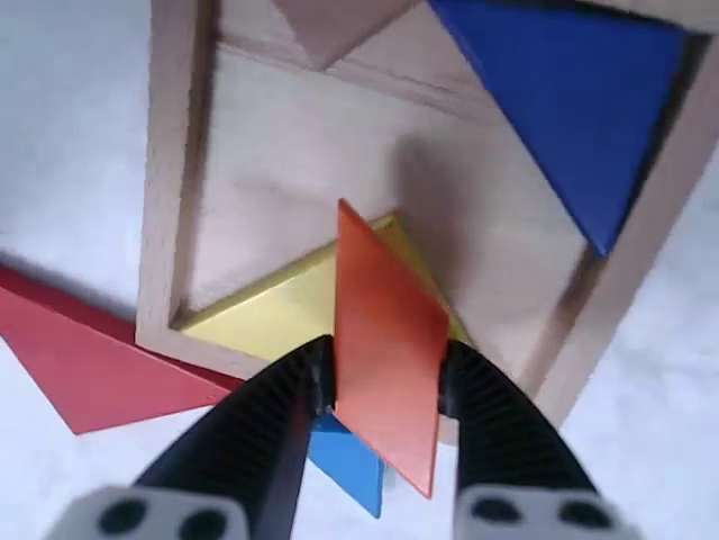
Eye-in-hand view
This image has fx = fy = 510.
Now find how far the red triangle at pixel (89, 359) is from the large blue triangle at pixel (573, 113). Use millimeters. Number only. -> 145
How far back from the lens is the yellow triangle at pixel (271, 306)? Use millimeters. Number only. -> 135
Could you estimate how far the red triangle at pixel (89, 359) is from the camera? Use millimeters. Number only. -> 149
